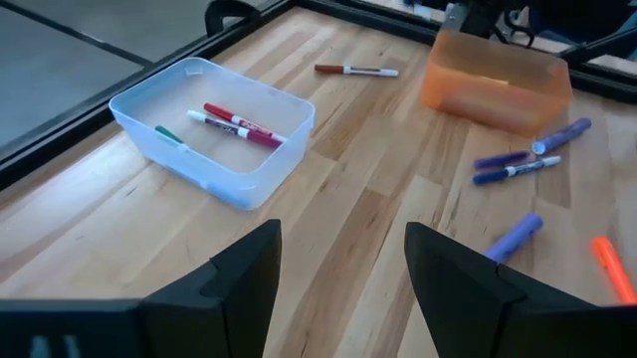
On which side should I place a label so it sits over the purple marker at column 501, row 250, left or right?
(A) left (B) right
(B) right
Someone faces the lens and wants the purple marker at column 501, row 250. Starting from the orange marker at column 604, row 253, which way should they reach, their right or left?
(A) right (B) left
(A) right
